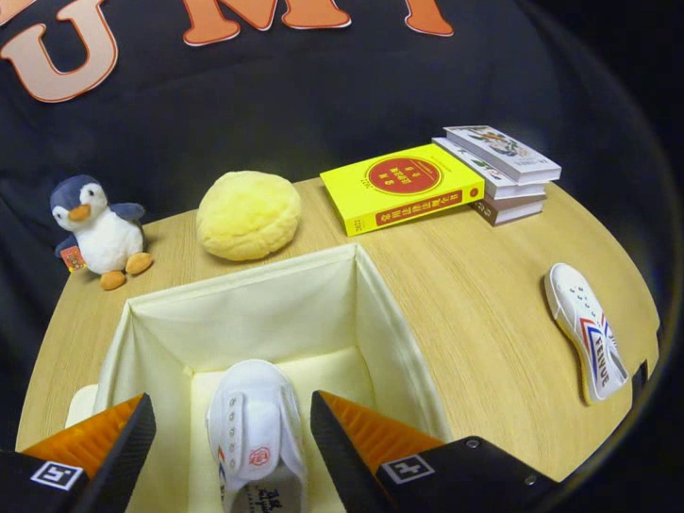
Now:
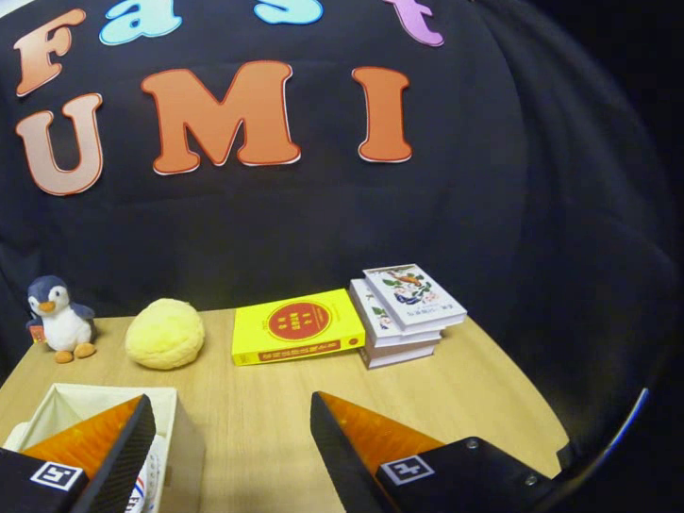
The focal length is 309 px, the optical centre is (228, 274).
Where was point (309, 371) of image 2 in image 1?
[435, 231]
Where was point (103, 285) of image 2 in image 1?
[136, 188]
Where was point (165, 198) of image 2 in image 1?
[202, 71]
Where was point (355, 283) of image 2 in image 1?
[438, 141]
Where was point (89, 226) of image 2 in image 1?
[110, 123]
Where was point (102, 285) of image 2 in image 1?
[135, 188]
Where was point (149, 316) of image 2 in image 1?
[227, 187]
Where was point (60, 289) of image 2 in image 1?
[93, 186]
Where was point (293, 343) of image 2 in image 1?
[412, 198]
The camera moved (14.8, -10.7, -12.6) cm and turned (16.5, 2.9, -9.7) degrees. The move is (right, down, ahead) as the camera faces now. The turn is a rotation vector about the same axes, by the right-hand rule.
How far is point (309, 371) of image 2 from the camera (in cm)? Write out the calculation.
Same point in image 1: (435, 231)
Lens distortion: too large to triangulate
Depth ≈ 55.2 cm
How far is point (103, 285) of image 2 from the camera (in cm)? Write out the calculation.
Same point in image 1: (136, 188)
Lens distortion: too large to triangulate
Depth ≈ 91.6 cm
